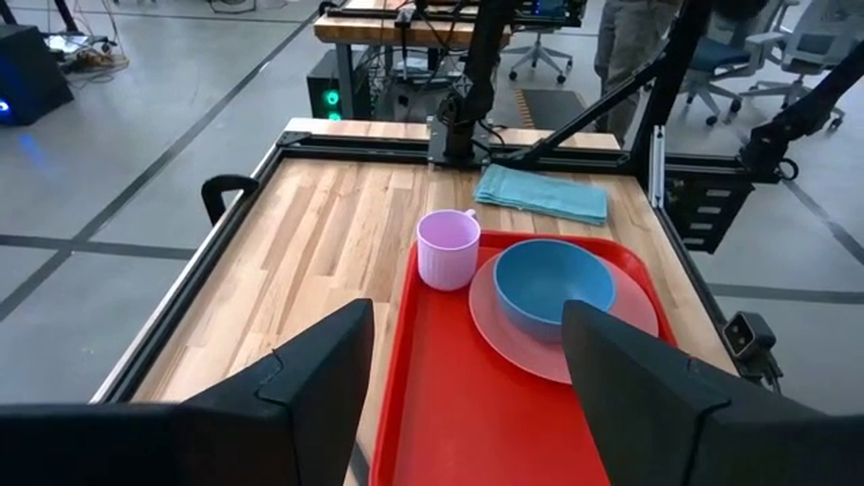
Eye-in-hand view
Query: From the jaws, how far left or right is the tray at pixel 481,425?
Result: 4.1 cm right or so.
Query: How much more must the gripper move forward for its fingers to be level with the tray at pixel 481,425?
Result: Estimated 29.5 cm.
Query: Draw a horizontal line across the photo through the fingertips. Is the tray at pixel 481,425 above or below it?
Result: The tray at pixel 481,425 appears below the fingertips in the photo.
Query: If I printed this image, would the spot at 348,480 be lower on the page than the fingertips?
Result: Yes.
